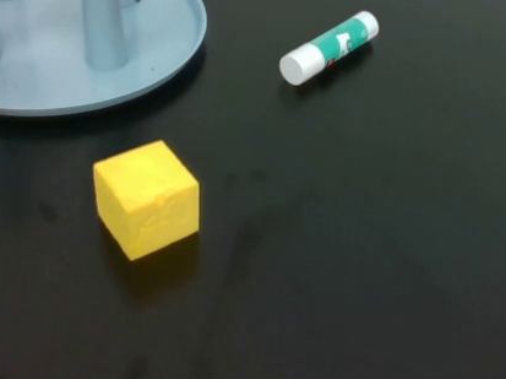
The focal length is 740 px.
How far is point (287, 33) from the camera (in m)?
0.51
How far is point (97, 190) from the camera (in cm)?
34.5
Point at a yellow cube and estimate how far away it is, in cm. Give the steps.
Location: (147, 198)
Opposite edges: (128, 151), (169, 246)
Apparent size = √((169 − 128)² + (246 − 151)²) = 103 px
True size ≈ 4.8 cm
Distance from the camera = focal length × true size ÷ apparent size = 740 × 4.8 ÷ 103 = 34.5 cm
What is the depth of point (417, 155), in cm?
42.9
